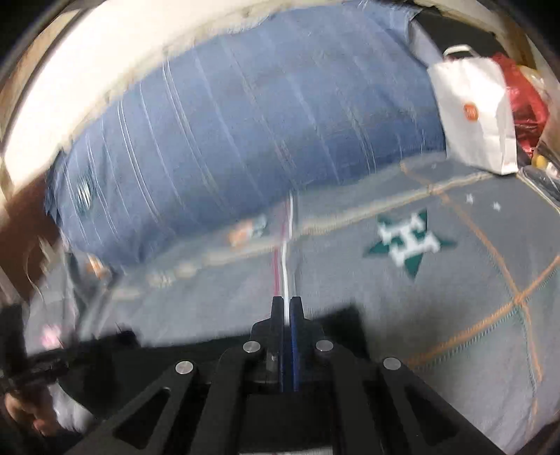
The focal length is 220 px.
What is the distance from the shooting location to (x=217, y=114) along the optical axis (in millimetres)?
359

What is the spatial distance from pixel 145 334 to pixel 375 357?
0.30 meters

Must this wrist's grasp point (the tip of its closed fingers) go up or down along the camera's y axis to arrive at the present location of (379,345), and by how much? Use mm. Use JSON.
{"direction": "down", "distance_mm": 45}

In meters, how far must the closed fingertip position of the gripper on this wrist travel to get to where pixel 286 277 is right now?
0.12

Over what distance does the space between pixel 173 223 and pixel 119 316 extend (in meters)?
0.24

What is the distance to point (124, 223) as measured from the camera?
45.3cm

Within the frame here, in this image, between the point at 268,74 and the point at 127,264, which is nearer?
the point at 268,74

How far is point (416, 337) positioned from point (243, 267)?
226 mm

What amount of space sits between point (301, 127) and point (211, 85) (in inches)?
8.27

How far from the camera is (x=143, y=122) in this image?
358mm

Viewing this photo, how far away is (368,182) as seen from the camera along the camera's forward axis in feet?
1.12

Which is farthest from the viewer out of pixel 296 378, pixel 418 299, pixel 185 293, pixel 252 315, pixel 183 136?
pixel 183 136

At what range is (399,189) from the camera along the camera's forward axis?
0.963 feet

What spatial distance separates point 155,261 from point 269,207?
0.28 metres

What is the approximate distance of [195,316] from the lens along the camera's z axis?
0.25 metres

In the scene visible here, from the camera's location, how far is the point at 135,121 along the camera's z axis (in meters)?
0.36

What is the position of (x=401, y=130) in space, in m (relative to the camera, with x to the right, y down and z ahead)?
(0.248, -0.241, 0.350)

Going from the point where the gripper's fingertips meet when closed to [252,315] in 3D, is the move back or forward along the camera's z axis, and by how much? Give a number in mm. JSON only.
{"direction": "forward", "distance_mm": 95}

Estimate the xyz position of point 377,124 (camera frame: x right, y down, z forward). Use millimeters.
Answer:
(190, -244, 348)

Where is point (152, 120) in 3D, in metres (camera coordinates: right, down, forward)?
(-0.288, -0.282, 0.358)

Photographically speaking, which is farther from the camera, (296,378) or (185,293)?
(185,293)

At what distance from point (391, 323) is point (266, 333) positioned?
0.13m

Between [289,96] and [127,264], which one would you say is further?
[127,264]

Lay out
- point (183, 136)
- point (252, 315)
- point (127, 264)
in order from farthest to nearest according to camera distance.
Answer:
point (127, 264) → point (183, 136) → point (252, 315)

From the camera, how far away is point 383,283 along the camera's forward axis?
0.635ft

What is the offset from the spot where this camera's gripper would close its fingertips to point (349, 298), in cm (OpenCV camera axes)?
(6.4, 1.2, 6.9)

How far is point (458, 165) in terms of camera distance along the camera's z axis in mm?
297
